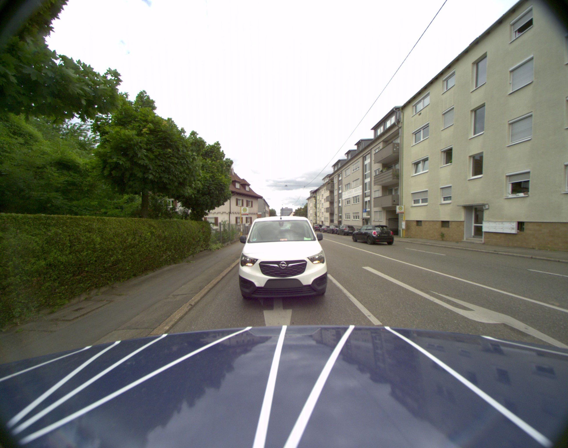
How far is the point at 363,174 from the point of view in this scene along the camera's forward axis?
30298mm

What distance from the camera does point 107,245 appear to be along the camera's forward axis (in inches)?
167

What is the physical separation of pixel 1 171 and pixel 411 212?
25.0 meters

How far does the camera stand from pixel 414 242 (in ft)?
54.2

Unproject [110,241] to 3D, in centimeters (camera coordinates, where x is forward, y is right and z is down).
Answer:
(435, -380, 33)

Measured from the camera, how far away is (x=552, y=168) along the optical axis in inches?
372

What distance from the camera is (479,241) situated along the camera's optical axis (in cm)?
1300

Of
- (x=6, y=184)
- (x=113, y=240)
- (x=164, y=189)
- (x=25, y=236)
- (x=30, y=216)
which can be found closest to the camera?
(x=25, y=236)

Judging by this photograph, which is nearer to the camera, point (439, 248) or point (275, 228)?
point (275, 228)

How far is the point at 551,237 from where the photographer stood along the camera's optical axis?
951cm

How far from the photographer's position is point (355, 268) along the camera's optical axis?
7.12 metres

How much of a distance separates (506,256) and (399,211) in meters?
11.0

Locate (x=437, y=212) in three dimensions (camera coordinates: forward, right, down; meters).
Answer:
(16.33, 12.46, -1.13)

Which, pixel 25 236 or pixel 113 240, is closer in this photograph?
pixel 25 236

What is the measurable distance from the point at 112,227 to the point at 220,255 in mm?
6192

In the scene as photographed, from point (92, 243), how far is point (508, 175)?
18211 mm

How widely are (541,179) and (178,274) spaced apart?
1687cm

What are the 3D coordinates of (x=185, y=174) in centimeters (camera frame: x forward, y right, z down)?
(619, -310, -160)

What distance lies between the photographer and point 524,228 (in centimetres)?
1058

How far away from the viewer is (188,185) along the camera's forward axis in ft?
22.9

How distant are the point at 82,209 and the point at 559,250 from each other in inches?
833

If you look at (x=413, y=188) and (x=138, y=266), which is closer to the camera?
(x=138, y=266)

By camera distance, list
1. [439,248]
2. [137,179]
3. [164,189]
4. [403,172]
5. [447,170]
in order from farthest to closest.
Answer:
[403,172] > [447,170] > [439,248] > [164,189] > [137,179]
